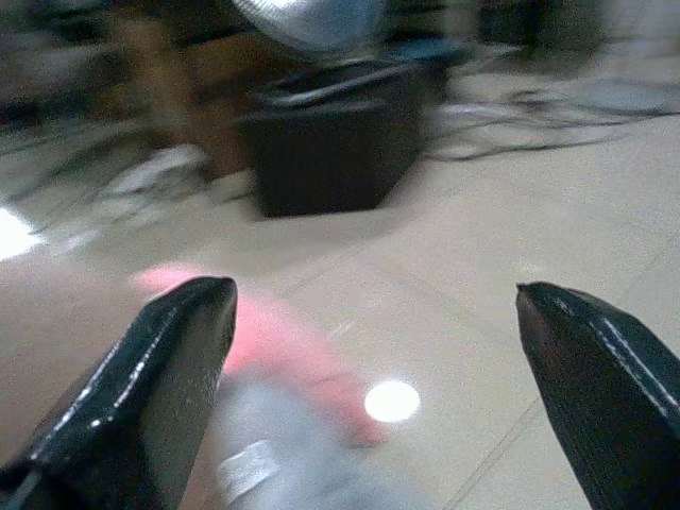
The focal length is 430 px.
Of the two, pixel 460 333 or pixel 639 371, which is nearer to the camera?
pixel 639 371

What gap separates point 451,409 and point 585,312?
0.706 metres

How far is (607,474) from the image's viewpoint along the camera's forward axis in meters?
0.069

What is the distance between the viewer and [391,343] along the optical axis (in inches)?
33.07

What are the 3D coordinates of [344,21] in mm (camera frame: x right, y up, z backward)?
(2, 565, -1041)

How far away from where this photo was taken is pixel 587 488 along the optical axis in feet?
0.254

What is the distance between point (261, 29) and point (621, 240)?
0.959 m

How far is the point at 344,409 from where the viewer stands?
0.646 m

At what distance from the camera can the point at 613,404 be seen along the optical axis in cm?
6.6

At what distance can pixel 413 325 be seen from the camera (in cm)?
86.9

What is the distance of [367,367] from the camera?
804mm

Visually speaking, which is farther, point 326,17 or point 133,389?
point 326,17

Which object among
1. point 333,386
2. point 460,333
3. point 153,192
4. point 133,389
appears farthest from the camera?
point 153,192

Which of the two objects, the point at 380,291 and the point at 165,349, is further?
the point at 380,291

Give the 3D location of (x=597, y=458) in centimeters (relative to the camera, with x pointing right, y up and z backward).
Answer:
(4.2, -3.3, -7.1)

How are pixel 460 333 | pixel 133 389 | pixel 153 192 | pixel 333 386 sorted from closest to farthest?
pixel 133 389 < pixel 333 386 < pixel 460 333 < pixel 153 192

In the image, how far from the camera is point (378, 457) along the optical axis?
0.673m

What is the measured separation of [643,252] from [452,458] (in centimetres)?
67.1

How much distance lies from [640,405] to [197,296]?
0.073 m

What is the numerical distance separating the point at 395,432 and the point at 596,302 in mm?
683

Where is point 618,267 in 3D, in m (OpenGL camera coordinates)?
(0.596, -0.024, -0.937)

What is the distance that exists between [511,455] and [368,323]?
348 mm

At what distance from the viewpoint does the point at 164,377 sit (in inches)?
2.60
